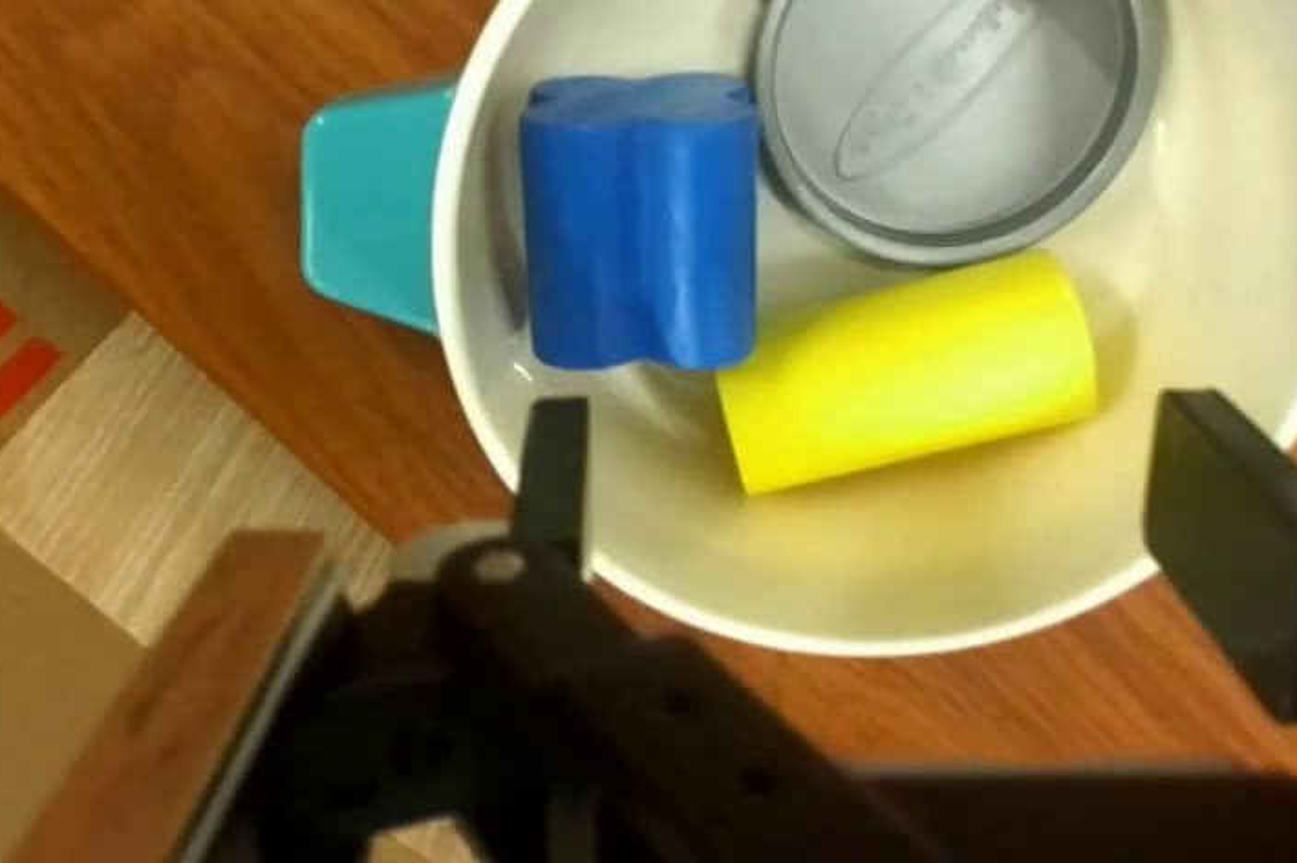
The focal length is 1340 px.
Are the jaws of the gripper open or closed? The jaws of the gripper are open.
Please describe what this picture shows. A robotic gripper is positioned over a cream-lined container with a teal handle on a wooden surface, with several colored objects resting inside the container.
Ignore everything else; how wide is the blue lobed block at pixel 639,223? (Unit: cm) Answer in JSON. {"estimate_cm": 3.6}
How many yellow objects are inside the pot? One yellow object.
